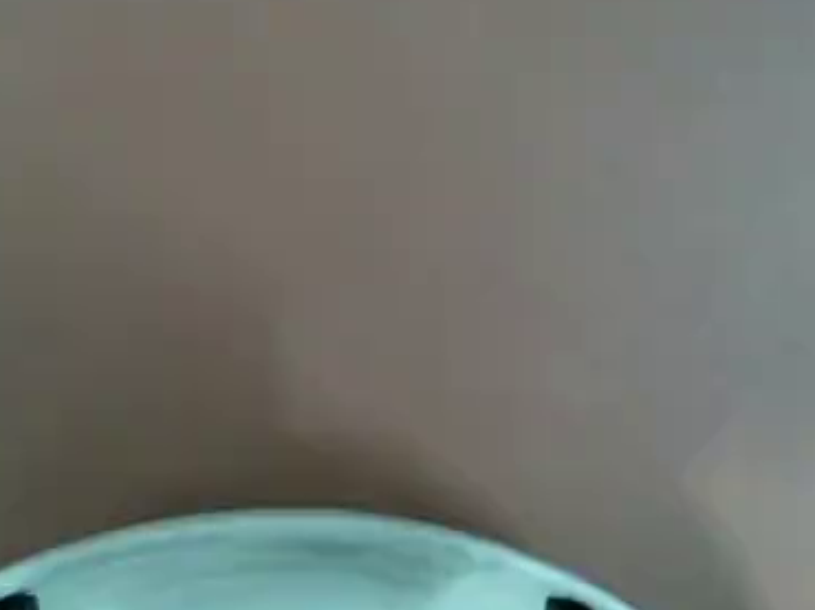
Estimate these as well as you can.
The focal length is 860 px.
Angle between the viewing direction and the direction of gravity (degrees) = 23
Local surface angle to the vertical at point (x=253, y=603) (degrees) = 86
